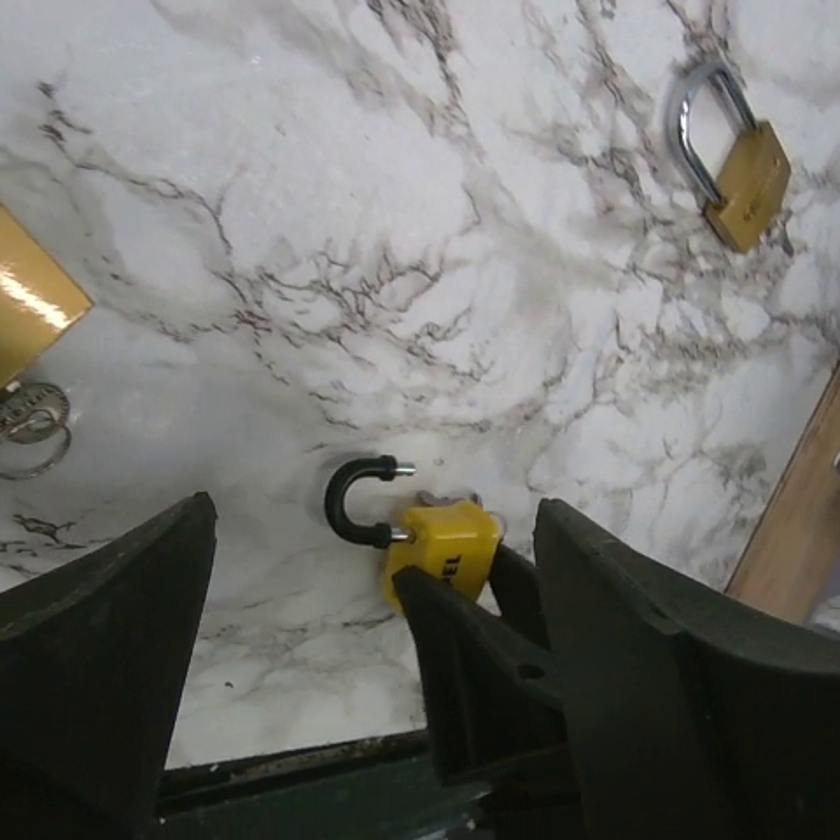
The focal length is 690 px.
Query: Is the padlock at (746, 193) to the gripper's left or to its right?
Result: Looks like right.
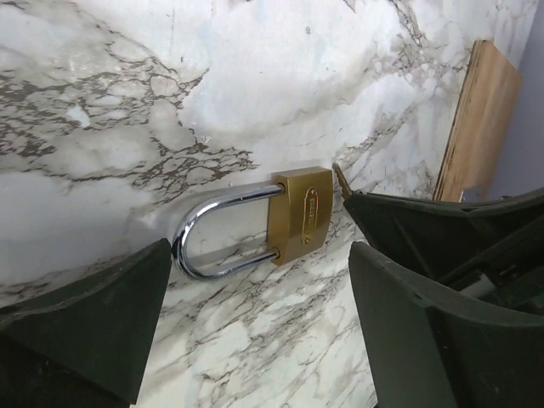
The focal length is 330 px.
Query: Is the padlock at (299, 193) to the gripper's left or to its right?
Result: Looks like right.
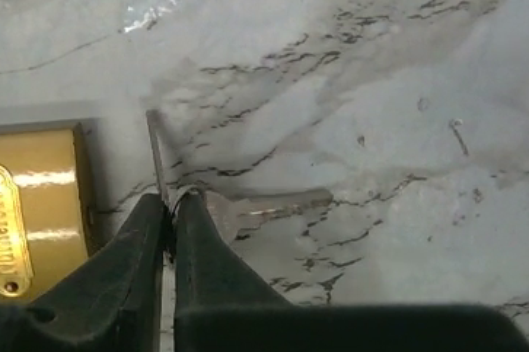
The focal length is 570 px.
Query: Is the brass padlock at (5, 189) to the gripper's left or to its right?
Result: Looks like left.
